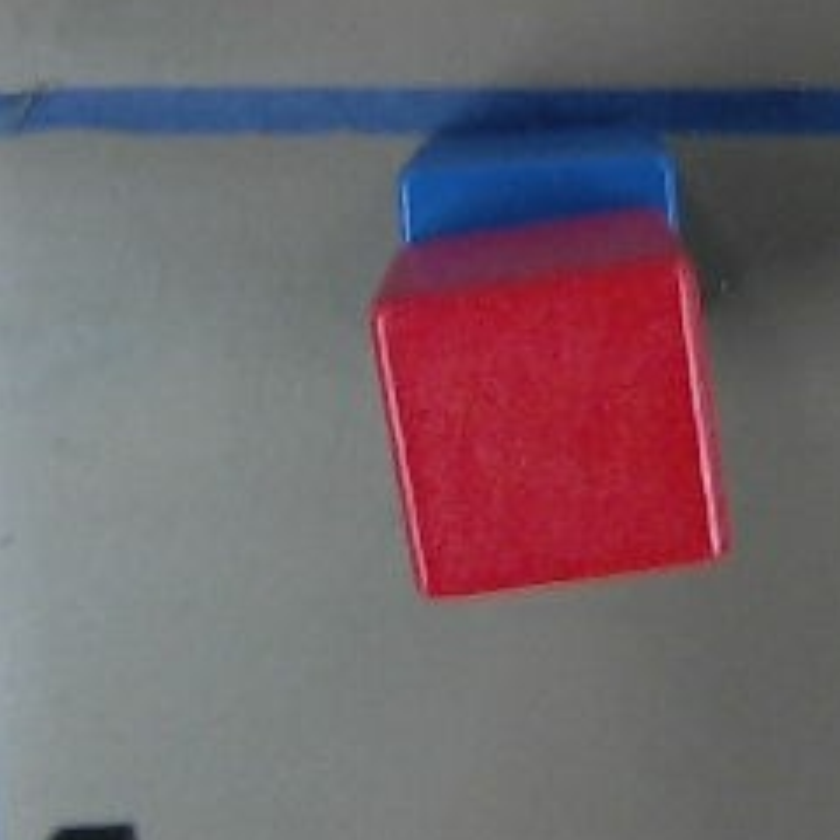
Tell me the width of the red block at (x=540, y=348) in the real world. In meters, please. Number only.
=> 0.050
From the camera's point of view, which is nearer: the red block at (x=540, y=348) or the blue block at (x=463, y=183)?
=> red block
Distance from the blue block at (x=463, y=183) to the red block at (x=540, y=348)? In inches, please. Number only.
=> 2.0
